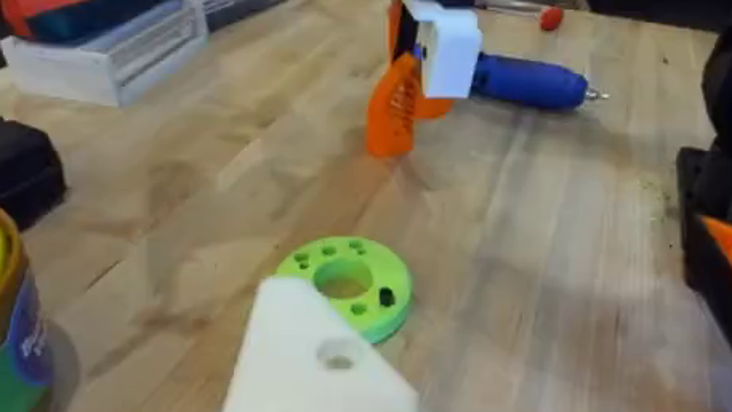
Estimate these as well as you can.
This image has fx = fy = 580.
- Work out which of point x=199, y=361 and point x=218, y=238 is closer to the camera. Use a full sentence.
- For point x=199, y=361 versus point x=218, y=238, closer to the camera is point x=199, y=361.
- i need the depth for point x=478, y=141
Use a full sentence.
- Along the camera's viewing axis, point x=478, y=141 is 0.56 metres out.
- How far off is point x=609, y=145 from whoever took this picture? Use a full sentence.
- From the viewpoint of this photo, point x=609, y=145 is 0.56 metres away.
